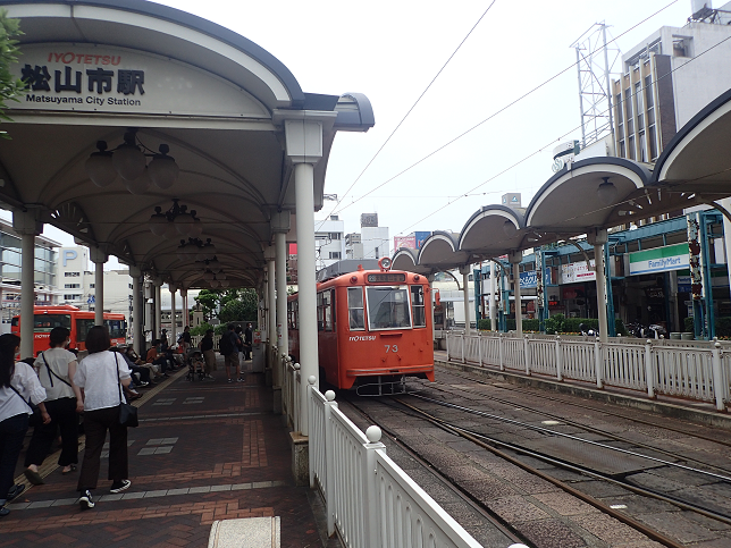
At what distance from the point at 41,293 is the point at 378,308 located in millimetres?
48204

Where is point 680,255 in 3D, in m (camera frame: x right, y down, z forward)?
(14.87, -0.86, 25.72)

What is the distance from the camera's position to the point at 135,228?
13.3 meters

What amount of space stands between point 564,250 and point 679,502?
31.7 meters

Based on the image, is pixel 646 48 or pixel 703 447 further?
pixel 646 48

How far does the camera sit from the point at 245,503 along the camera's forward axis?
5.13m

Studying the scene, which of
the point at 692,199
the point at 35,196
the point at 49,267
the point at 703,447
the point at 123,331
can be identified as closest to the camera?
the point at 703,447

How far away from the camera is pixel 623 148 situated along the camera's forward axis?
133ft

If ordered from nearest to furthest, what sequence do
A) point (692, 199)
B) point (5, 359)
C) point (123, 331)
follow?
point (5, 359)
point (692, 199)
point (123, 331)

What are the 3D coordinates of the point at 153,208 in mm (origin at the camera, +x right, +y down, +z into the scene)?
(-4608, -1433, 11872)

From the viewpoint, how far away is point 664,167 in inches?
362

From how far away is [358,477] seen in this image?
3.30 m

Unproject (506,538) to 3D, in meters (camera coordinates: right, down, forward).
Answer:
(1.15, 2.15, 4.42)

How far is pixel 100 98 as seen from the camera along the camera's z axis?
5628 millimetres

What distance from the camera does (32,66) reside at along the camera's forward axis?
18.0 feet

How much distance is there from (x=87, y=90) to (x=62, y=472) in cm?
431

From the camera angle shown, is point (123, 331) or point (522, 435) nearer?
point (522, 435)

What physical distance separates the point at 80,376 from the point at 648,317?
32.6 meters

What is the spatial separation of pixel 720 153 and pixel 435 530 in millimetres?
9160

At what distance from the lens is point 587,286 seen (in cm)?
3705

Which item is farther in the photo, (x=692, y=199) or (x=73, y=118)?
(x=692, y=199)

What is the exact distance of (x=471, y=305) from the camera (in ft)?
218

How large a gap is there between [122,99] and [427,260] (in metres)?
17.4
